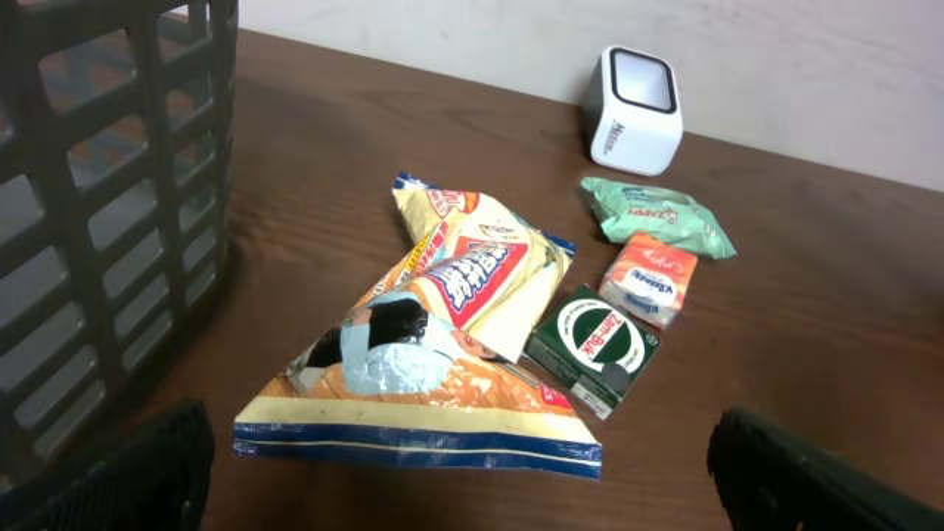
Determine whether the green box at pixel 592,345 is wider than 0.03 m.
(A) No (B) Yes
B
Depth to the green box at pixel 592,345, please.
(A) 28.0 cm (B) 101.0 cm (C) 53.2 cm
A
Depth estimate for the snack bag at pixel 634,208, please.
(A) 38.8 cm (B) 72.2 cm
A
